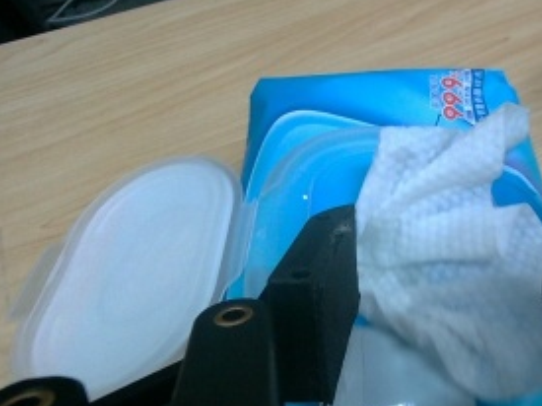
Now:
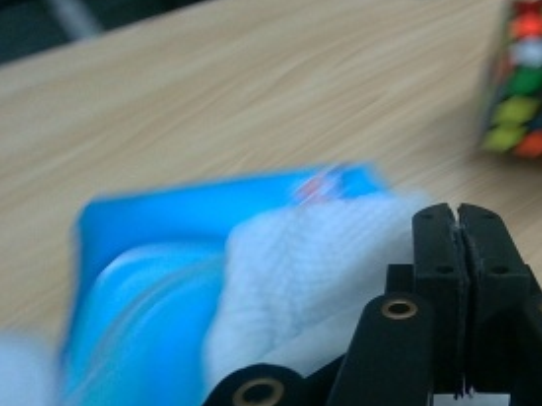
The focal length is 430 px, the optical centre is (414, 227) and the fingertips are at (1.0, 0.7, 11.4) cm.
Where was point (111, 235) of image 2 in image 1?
[279, 100]
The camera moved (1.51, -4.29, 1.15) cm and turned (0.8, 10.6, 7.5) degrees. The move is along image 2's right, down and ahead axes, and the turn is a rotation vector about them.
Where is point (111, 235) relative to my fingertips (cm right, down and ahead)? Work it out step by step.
In image 1: (279, 100)
Lens distortion: small
Without the rotation = (279, 100) rotated by (-0.8, -10.6, -7.5) degrees = (169, 122)
Disparity in y = 122 − 235 = -113 px
Pixels from centre = 122 − 227 = -105 px
Depth = (focal length × move down − pixels from centre × move ahead) ÷ disparity = (430 × (-4.29) − (-105) × 1.15) ÷ (-113) = (-1844.7 − (-120.75)) ÷ (-113) = -1723.95 ÷ (-113) = 15.3 cm
Right of the camera = (x − centre x) × depth ÷ focal length = (111 − 414) × 15.3 ÷ 430 = -10.8 cm
Down from the camera = (y − centre y) × depth ÷ focal length = (235 − 227) × 15.3 ÷ 430 = 0.3 cm
From the fingertips = (right, down, depth) − fingertips = (-10.8, 0.3, 15.3) − (1.0, 0.7, 11.4) = (-11.8, -0.4, 3.9) cm
Between the fingers? no
